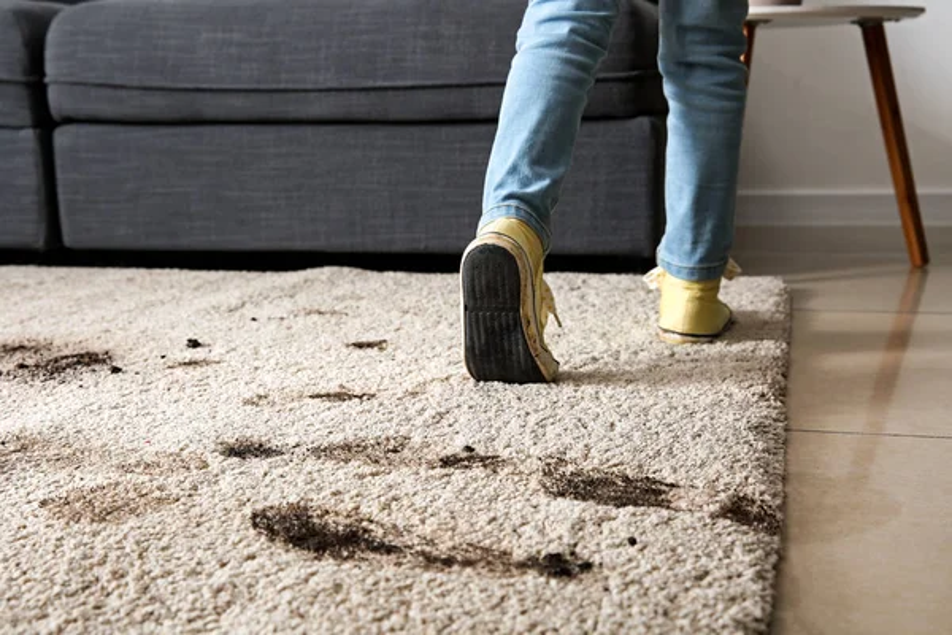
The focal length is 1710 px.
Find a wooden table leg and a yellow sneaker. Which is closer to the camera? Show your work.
Wooden table leg: at (895, 140), depth: about 293.3 cm
Yellow sneaker: at (506, 305), depth: about 187.0 cm
Compare the depths: 187.0 < 293.3
Closer: yellow sneaker
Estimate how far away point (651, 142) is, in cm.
263.1
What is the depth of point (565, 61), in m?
1.893
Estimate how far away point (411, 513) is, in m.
1.578
